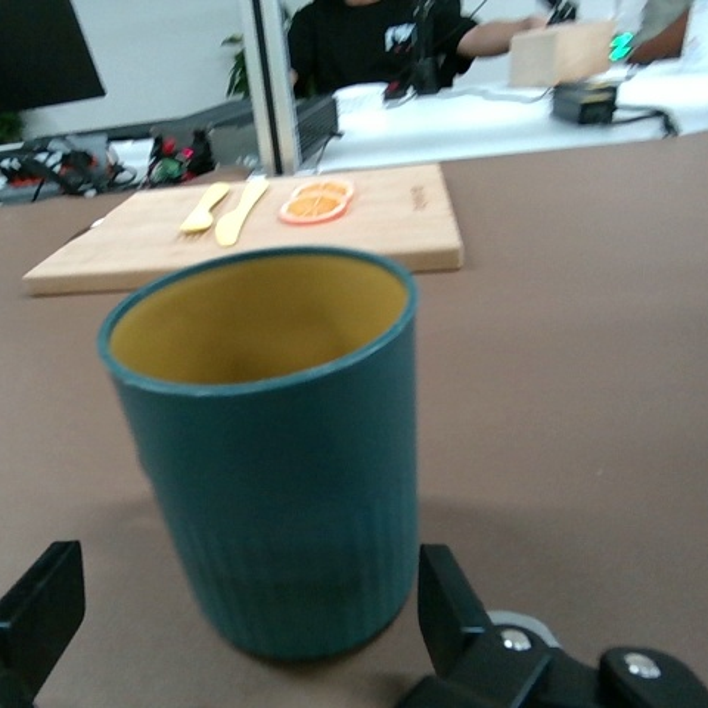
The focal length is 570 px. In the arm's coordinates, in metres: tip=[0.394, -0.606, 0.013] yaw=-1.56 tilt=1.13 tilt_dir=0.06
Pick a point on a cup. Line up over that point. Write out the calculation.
Cup: pixel (266, 443)
Spot straight below the gripper: (260, 616)
Gap right in the picture: about 0.014 m
Gap up in the picture: about -0.016 m (measured in the arm's xy plane; from this camera angle, the point appears above the landing spot)
Picture right, in the arm's axes = (cos(yaw), sin(yaw)) = (cos(-1.56), sin(-1.56)) = (0.011, -1.000)
Picture up, in the arm's axes = (-sin(yaw), cos(yaw)) = (1.000, 0.011)
Move = gap right * picture right + gap up * picture up = 0.014 * (0.011, -1.000) + (-0.016) * (1.000, 0.011) = (-0.016, -0.014) m
Target = tip + move = (0.394, -0.606) + (-0.016, -0.014) = (0.378, -0.620) m
Length of the move = sqrt((-0.016)^2 + (-0.014)^2) = 0.021 m
Lined up already (within 0.02 m)? 0.021 >= 0.02, so no
